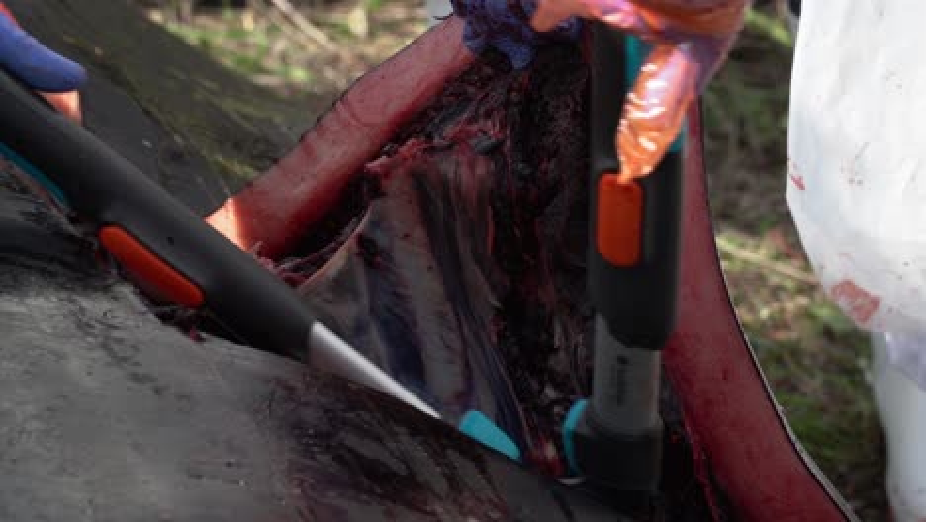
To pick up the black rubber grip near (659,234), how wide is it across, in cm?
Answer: 4.1 centimetres
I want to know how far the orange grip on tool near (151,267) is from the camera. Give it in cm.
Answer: 118.0 centimetres
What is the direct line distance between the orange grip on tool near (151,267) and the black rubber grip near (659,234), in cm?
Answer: 29.0 centimetres
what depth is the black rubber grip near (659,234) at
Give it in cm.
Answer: 104.6 centimetres
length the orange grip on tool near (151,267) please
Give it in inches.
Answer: 2.6 inches
